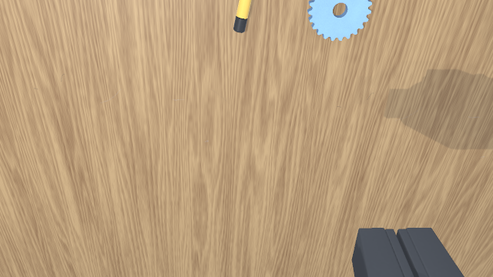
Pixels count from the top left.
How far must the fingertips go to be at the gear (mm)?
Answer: Approx. 235 millimetres
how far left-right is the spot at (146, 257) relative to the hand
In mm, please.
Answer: Left by 168 millimetres
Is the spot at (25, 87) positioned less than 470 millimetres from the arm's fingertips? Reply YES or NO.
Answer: YES
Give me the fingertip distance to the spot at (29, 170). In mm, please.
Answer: Approx. 397 millimetres
